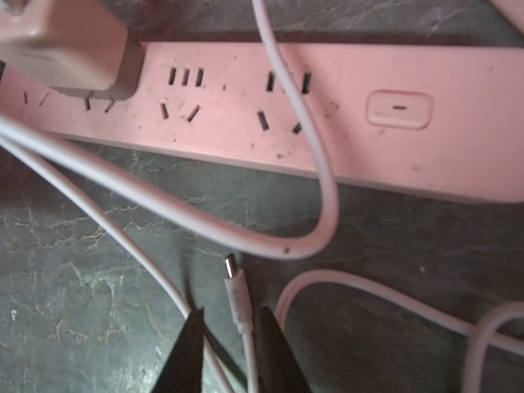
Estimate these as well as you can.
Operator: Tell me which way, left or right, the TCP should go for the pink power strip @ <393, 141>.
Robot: Right
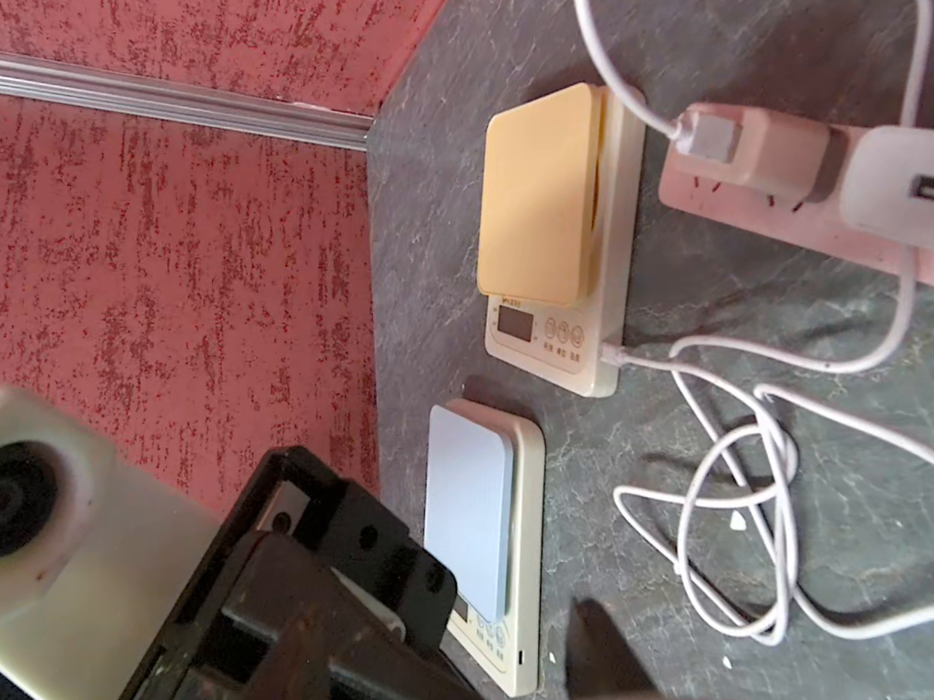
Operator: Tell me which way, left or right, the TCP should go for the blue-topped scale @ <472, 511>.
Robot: Right
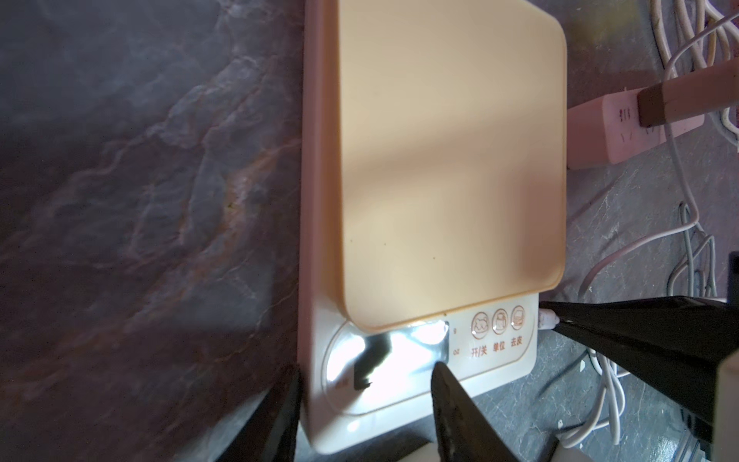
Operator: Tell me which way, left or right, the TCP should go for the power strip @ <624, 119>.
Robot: Right
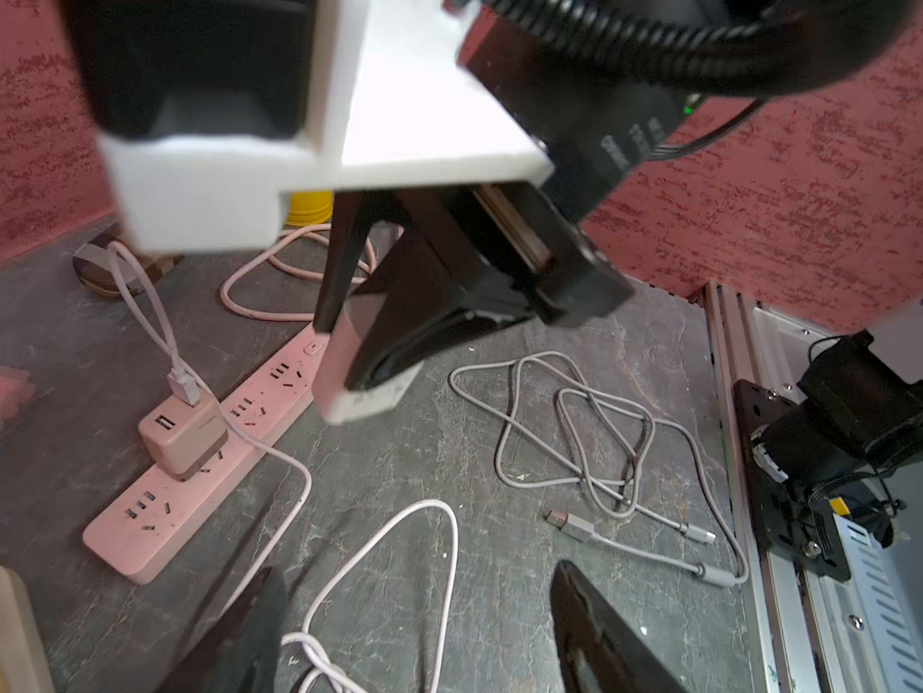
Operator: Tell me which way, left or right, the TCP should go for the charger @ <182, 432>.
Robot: Left
